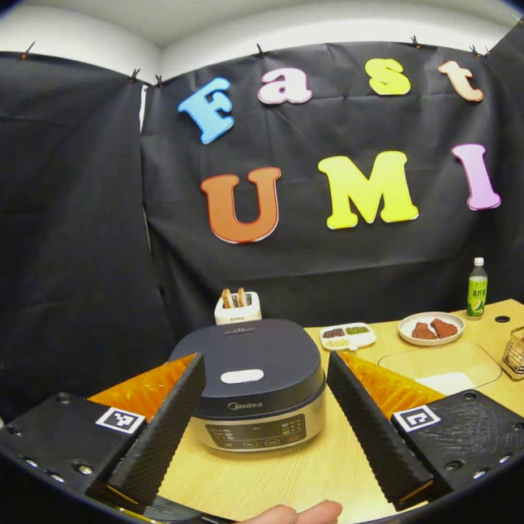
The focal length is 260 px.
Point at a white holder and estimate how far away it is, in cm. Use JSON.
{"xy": [226, 314], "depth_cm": 60.9}
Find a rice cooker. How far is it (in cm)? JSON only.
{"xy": [259, 414], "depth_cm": 21.7}
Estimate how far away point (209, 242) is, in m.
0.956
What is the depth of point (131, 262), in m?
0.897
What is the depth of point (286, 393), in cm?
22.4
